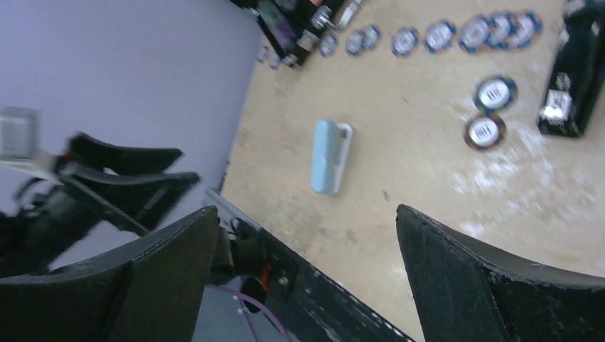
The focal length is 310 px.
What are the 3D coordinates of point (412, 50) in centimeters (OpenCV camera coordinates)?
(13.5, -16.1, 39.8)

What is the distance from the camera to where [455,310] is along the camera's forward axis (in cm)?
8.9

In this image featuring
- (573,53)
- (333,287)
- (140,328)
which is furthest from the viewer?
(333,287)

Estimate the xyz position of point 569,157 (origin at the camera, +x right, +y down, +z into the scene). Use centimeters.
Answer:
(22.6, -1.6, 26.5)

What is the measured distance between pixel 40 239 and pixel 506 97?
490mm

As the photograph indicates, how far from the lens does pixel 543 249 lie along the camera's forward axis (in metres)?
0.270

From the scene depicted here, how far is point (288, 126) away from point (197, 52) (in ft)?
0.942

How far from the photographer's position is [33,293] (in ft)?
0.163

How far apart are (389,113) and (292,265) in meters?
0.274

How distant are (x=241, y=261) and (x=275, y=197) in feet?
0.428

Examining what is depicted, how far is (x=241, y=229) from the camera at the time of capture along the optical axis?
630 millimetres

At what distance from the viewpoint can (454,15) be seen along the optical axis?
363 mm

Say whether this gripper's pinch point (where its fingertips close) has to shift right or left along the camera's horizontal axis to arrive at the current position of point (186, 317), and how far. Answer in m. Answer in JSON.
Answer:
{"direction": "left", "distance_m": 0.042}

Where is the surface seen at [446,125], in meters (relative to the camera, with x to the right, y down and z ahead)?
(0.157, -0.056, 0.351)

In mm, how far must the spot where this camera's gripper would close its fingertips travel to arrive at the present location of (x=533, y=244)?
243

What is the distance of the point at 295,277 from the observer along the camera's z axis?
494 mm

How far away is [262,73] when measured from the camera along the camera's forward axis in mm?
677

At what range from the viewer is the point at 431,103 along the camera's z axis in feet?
1.213

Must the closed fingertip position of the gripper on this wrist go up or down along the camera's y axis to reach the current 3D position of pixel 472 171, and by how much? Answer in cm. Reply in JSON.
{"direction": "up", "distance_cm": 3.0}

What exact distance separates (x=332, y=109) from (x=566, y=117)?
0.309 meters

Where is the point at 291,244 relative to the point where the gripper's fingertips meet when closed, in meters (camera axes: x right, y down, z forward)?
(-0.026, 0.091, 0.373)

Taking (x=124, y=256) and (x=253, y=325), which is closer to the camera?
(x=124, y=256)

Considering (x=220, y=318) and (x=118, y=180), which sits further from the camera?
(x=220, y=318)

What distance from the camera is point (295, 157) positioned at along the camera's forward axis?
547 millimetres

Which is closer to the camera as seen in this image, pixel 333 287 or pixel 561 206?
pixel 561 206

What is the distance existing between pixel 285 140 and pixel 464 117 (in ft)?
1.055

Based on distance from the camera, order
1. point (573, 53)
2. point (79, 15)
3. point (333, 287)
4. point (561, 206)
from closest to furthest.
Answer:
point (573, 53)
point (561, 206)
point (333, 287)
point (79, 15)
